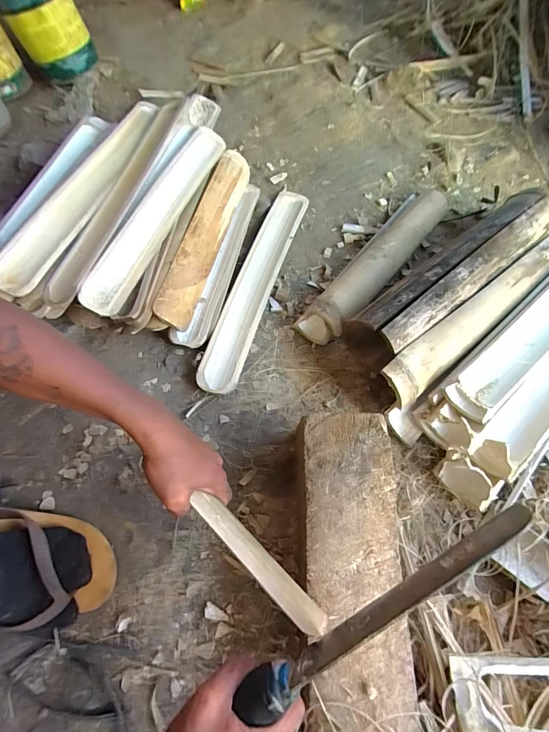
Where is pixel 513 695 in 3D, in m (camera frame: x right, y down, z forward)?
(0.245, 0.338, 0.361)

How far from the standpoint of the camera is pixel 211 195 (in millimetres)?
641

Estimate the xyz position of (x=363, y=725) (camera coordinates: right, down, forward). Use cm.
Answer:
(8.2, 33.2, 32.4)

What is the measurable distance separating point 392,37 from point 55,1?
0.92 m

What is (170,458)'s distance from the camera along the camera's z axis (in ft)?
1.15

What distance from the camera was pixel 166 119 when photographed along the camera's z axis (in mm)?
669

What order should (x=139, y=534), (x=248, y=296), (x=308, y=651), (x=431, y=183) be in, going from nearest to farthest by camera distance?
1. (x=308, y=651)
2. (x=139, y=534)
3. (x=248, y=296)
4. (x=431, y=183)

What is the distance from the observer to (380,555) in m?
0.39

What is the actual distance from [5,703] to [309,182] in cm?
96.5

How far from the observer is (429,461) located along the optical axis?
0.52 m

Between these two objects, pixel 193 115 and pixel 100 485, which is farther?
pixel 193 115

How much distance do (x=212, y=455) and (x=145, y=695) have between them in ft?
0.95

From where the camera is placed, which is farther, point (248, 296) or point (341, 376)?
point (248, 296)

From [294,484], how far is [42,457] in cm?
37.5

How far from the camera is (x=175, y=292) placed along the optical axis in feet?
1.86

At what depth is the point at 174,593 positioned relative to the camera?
449 millimetres

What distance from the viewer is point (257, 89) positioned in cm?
93.6

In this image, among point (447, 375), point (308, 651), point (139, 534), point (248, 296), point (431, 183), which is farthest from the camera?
point (431, 183)

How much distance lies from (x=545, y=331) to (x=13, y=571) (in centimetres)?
79.9

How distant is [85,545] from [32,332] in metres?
0.31

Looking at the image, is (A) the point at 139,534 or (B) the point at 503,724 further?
(A) the point at 139,534

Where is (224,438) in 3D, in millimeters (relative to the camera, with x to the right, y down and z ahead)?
(-75, 109, 529)

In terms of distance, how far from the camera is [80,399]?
1.086ft
